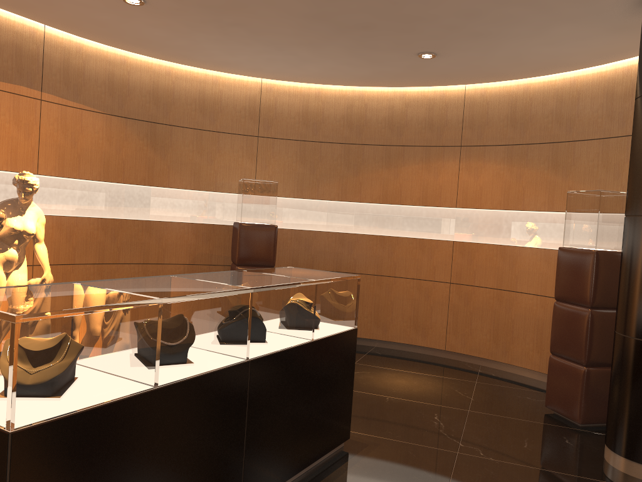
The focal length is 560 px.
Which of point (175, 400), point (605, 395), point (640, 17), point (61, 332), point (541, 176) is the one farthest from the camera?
point (541, 176)

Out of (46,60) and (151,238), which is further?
(151,238)

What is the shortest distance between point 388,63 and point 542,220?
7.85 feet

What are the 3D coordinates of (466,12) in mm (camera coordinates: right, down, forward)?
(1158, -1810, 4415)

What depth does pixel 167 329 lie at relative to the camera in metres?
2.34

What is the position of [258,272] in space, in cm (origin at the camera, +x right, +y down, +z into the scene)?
(-41, 20, 365)

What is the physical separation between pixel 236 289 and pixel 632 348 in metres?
2.82

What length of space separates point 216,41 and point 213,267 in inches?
109

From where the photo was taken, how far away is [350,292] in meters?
3.80

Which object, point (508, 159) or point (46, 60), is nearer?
point (46, 60)

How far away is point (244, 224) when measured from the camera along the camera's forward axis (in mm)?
6263

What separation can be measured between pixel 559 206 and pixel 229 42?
3848 mm

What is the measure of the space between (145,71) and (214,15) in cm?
191

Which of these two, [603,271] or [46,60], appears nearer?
[603,271]

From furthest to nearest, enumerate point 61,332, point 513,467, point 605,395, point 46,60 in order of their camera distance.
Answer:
1. point 46,60
2. point 605,395
3. point 513,467
4. point 61,332

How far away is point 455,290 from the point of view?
266 inches

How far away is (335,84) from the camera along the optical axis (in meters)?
7.02

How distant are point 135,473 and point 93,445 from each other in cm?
28

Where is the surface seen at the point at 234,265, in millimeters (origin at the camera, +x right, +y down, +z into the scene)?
(-994, 285, 6409)

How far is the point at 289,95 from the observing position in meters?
7.15

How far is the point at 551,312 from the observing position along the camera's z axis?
235 inches

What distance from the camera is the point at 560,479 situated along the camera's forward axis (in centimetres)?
365

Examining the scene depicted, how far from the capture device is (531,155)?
6.20 meters
